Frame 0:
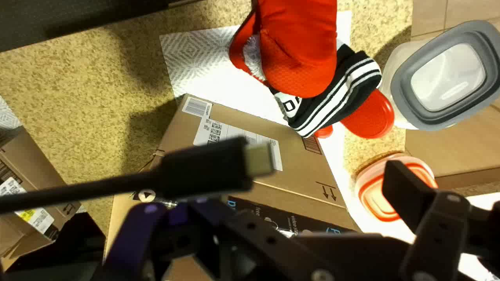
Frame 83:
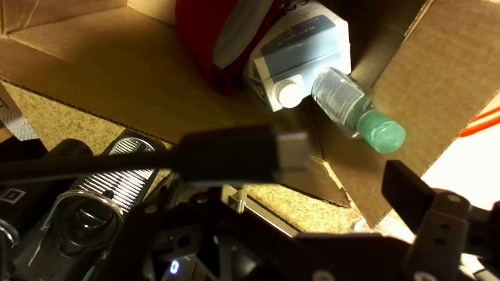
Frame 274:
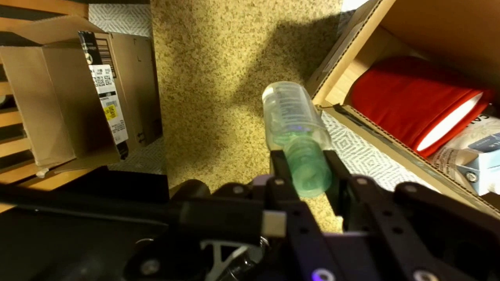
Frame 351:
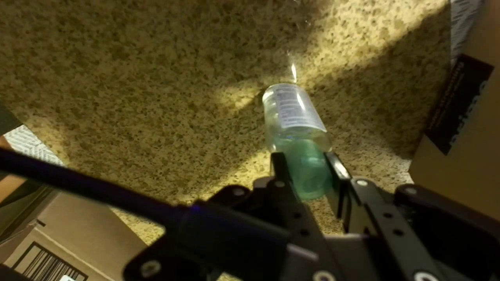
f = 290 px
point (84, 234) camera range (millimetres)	373
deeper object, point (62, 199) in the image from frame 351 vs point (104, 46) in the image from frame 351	point (62, 199) in the image from frame 351
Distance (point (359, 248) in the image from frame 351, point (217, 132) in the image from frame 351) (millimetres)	191
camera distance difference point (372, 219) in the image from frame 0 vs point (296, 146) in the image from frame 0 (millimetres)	202
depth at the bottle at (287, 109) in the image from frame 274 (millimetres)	191
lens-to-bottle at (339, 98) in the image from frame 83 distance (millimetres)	239
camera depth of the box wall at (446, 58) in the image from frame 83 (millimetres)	186
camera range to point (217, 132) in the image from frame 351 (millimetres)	265
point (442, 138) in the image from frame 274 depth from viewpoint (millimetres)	420
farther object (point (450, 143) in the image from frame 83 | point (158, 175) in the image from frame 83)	point (158, 175) in the image from frame 83
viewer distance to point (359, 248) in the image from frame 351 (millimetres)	91
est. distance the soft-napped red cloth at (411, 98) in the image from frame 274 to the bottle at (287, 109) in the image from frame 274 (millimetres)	332
